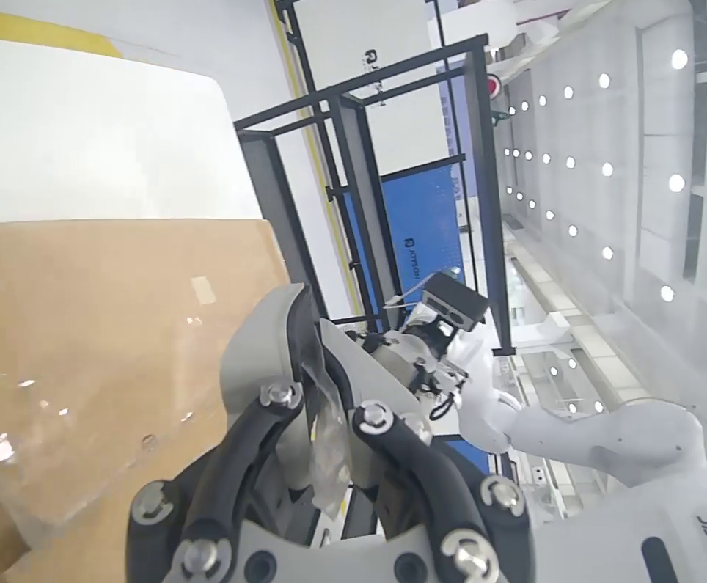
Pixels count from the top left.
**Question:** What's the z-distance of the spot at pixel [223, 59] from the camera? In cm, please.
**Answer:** Around 185.6 cm

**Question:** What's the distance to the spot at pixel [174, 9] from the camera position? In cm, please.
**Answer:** Around 152.8 cm

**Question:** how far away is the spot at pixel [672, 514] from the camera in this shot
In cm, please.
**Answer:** Around 33.0 cm

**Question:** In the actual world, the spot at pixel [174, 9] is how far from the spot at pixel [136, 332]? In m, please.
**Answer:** Around 1.959 m

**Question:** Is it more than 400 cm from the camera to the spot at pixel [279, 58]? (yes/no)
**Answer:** No

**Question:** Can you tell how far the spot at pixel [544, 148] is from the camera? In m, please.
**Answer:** Around 5.234 m

